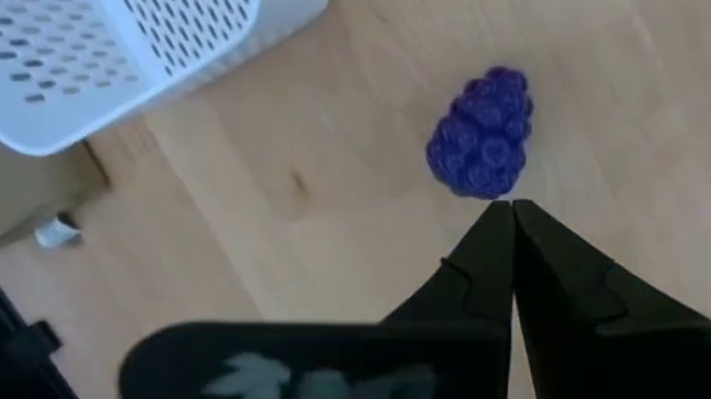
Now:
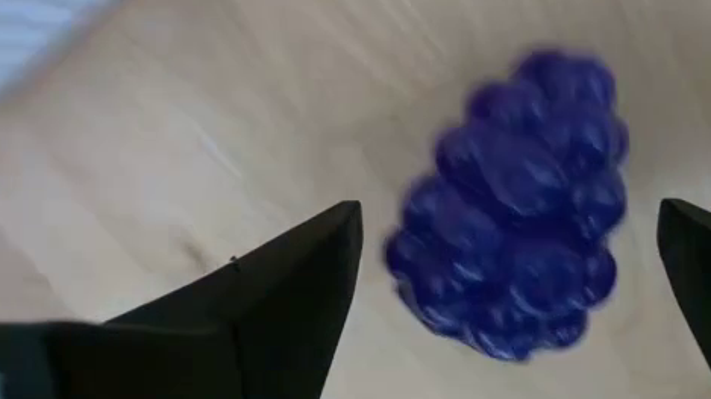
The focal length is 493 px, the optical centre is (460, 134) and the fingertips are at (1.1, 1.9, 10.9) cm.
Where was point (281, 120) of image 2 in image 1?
[364, 99]
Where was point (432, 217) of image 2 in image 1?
[450, 131]
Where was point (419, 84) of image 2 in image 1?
[440, 84]
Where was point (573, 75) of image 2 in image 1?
[510, 75]
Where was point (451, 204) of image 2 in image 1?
[457, 126]
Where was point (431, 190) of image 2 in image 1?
[448, 122]
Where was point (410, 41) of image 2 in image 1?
[437, 62]
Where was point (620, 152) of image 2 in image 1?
[528, 111]
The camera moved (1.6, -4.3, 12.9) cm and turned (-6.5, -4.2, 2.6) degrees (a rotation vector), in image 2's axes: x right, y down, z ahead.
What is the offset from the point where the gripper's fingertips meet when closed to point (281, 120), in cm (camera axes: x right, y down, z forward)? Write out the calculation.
In image 1: (364, 99)
Lens distortion: small
Corrected for the turn = (364, 99) rotated by (6.5, 4.2, -2.6) degrees = (397, 46)
Disparity in x = 397 - 281 = 116 px
Pixels from centre = 397 - 460 = -63 px
Depth = (focal length * move right - pixels from centre * move ahead) / disparity = (493 * 1.6 - (-63) * 12.9) / 116 = (788.8 - (-812.7)) / 116 = 1601.5 / 116 = 13.8 cm
Right of the camera = (x - centre x) * depth / focal length = (281 - 460) * 13.8 / 493 = -5.0 cm
Down from the camera = (y - centre y) * depth / focal length = (120 - 134) * 13.8 / 493 = -0.4 cm
From the fingertips = (right, down, depth) - fingertips = (-5.0, -0.4, 13.8) - (1.1, 1.9, 10.9) = (-6.1, -2.3, 2.9) cm
Is that point where the fingertips would close? no
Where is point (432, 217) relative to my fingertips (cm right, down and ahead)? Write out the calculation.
In image 1: (450, 131)
Lens distortion: small
Corrected for the turn = (450, 131) rotated by (6.5, 4.2, -2.6) degrees = (485, 74)
Disparity in y = 74 - 217 = -143 px
Pixels from centre = 74 - 134 = -60 px
Depth = (focal length * move down - pixels from centre * move ahead) / disparity = (493 * (-4.3) - (-60) * 12.9) / (-143) = (-2119.9 - (-774)) / (-143) = -1345.9 / (-143) = 9.4 cm
Right of the camera = (x - centre x) * depth / focal length = (432 - 460) * 9.4 / 493 = -0.5 cm
Down from the camera = (y - centre y) * depth / focal length = (217 - 134) * 9.4 / 493 = 1.6 cm
From the fingertips = (right, down, depth) - fingertips = (-0.5, 1.6, 9.4) - (1.1, 1.9, 10.9) = (-1.6, -0.3, -1.5) cm
Is that point where the fingertips would close? yes
